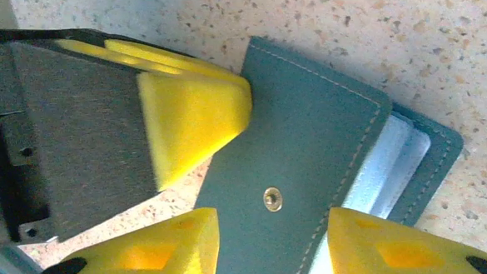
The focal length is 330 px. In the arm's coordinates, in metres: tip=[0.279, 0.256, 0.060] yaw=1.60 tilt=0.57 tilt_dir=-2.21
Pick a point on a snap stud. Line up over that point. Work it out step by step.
Snap stud: at (272, 199)
Where the gripper would land: (301, 194)
Error right in the image ≈ -0.012 m
Error up in the image ≈ -0.005 m
Image right, in the arm's axes = (cos(yaw), sin(yaw)) = (cos(1.60), sin(1.60)) = (-0.029, 1.000)
Image up, in the arm's axes = (-sin(yaw), cos(yaw)) = (-1.000, -0.029)
Move = error right × image right + error up × image up = -0.012 × (-0.029, 1.000) + (-0.005) × (-1.000, -0.029) = (0.005, -0.012) m
Target = tip + move = (0.279, 0.256) + (0.005, -0.012) = (0.284, 0.244) m
Length of the move = √(0.005² + (-0.012)²) = 0.013 m
Lined up before the move (within 0.02 m)? 0.013 < 0.02, so yes
